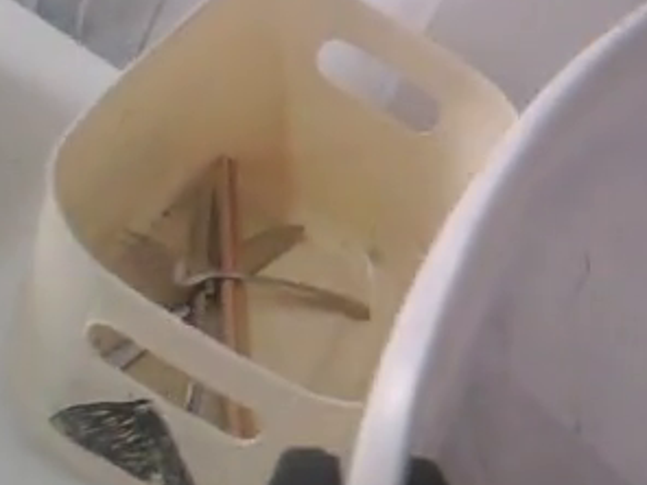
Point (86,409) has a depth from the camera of 50.2 cm.
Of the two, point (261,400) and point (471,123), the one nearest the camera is point (261,400).
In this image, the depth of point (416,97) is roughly 59.7 cm.
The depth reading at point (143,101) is 50.8 cm.
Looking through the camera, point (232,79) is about 57.6 cm away.
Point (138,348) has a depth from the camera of 47.2 cm.
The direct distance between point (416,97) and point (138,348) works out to 22.1 cm.
